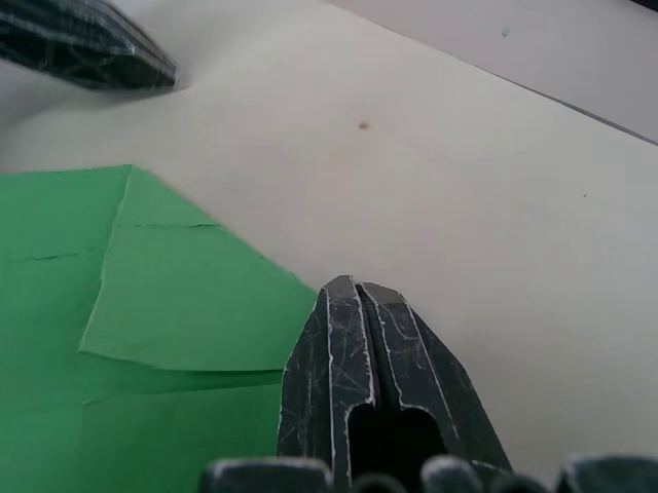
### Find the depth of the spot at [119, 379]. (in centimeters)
8.8 centimeters

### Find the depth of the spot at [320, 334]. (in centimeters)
7.0 centimeters

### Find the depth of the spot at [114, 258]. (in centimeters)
10.7 centimeters

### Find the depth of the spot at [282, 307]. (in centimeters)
10.0 centimeters

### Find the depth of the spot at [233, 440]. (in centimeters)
8.2 centimeters

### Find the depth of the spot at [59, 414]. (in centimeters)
8.6 centimeters

